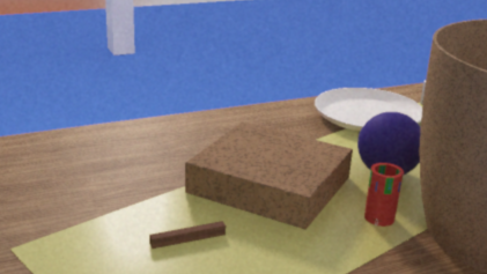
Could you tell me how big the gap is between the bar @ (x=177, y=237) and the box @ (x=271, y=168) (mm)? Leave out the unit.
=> 42
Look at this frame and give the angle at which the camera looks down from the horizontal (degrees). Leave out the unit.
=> 24
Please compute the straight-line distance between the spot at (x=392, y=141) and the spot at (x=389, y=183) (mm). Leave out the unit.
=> 84
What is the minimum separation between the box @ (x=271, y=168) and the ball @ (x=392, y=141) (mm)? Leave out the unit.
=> 10
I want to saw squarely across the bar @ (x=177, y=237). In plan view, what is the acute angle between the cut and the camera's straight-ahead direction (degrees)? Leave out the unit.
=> 23
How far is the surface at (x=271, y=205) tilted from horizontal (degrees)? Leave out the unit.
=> 90
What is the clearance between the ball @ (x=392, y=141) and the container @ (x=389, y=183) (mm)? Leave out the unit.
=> 50
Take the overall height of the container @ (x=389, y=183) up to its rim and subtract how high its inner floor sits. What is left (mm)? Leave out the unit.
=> 47
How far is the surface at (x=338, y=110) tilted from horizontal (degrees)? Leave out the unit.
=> 1
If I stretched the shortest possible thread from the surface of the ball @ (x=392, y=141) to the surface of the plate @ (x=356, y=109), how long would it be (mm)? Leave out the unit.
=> 59
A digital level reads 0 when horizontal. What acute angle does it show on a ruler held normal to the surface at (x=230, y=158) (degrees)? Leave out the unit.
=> 90
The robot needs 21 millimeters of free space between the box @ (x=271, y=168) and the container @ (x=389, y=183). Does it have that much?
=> Yes.
